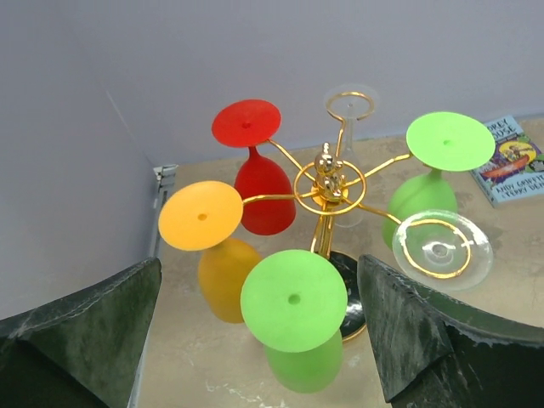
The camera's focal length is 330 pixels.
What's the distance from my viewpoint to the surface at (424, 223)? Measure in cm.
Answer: 25.8 centimetres
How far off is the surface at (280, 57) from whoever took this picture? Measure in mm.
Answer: 604 millimetres
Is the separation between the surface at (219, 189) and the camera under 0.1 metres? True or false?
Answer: False
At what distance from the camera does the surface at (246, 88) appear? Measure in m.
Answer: 0.648 metres
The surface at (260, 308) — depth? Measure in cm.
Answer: 23.2 centimetres
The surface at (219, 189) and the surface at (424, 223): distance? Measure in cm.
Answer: 17.6 centimetres
